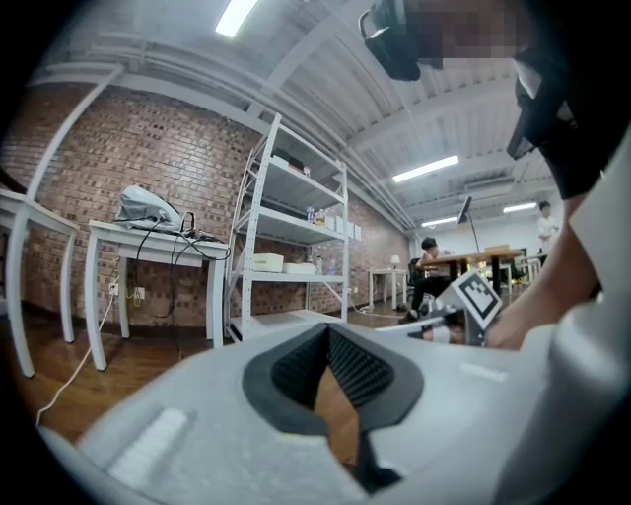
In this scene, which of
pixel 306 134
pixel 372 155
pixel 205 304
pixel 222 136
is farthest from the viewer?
pixel 372 155

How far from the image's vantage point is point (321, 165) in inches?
59.39

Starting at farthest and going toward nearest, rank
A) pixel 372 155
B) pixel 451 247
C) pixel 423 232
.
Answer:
pixel 423 232
pixel 451 247
pixel 372 155

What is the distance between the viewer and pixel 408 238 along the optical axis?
5.155 metres

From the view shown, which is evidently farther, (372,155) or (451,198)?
(451,198)

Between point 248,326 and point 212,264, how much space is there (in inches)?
26.01

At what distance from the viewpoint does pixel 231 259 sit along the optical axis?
46.68 inches

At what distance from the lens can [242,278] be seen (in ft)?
4.147

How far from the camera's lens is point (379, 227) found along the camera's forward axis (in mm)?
3334

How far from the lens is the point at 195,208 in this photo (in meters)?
1.040

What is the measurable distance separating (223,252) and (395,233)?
14.888 ft

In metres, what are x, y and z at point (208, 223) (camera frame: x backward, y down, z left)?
(-1.114, -0.240, 0.949)

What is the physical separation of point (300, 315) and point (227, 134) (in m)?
2.080

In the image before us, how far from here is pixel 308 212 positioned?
1.254 m

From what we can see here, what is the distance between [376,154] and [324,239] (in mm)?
2160

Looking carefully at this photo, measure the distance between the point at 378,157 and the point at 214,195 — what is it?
9.103ft

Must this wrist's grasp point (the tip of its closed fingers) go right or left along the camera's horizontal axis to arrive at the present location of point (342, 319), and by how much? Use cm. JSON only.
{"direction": "right", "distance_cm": 22.5}

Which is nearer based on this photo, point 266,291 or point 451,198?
point 266,291

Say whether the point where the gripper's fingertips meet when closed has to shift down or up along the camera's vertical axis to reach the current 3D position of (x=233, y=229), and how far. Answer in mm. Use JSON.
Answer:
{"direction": "up", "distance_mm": 244}

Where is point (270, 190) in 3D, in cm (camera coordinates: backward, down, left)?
(-134.7, -58.3, 45.5)

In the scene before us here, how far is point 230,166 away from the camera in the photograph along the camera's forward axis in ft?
4.116

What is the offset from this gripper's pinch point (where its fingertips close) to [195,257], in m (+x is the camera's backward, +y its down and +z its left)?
(-0.553, -0.016, 0.658)

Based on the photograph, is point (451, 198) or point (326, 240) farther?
point (451, 198)

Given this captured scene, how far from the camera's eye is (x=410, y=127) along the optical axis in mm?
1469

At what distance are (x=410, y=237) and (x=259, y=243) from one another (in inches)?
214.96

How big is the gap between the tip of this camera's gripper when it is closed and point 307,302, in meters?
1.669

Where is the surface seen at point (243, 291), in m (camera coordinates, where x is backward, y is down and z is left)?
(-0.742, 0.220, 0.404)
